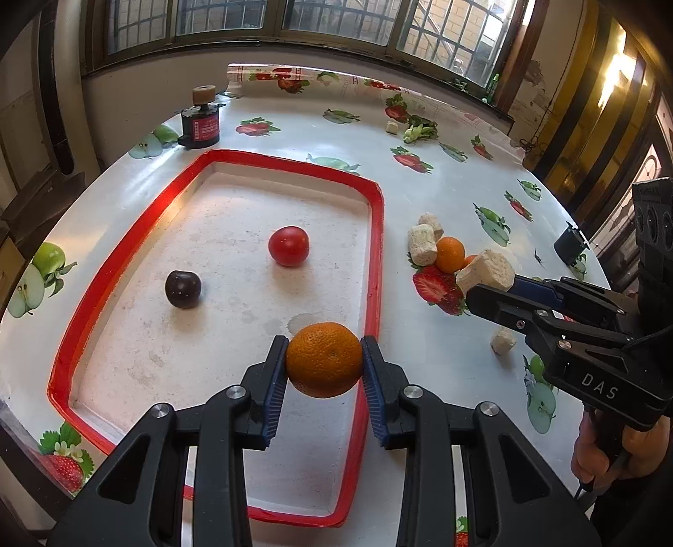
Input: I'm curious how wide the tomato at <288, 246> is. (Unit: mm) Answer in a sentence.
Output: From the image, the width of the tomato at <288, 246> is estimated at 32mm.
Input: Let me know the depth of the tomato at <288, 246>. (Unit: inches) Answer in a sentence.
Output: Seen from the camera, the tomato at <288, 246> lies at a depth of 7.7in.
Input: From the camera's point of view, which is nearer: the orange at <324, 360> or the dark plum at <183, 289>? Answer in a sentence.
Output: Between the dark plum at <183, 289> and the orange at <324, 360>, the nearer to the camera turns out to be the orange.
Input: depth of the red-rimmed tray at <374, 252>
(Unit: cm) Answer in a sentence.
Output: The camera sees the red-rimmed tray at <374, 252> at a depth of 21.6cm.
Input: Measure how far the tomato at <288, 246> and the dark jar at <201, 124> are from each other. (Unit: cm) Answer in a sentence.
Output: The direct distance between the tomato at <288, 246> and the dark jar at <201, 124> works out to 25.5cm.
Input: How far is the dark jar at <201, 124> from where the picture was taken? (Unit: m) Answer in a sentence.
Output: The camera sees the dark jar at <201, 124> at a depth of 0.288m.
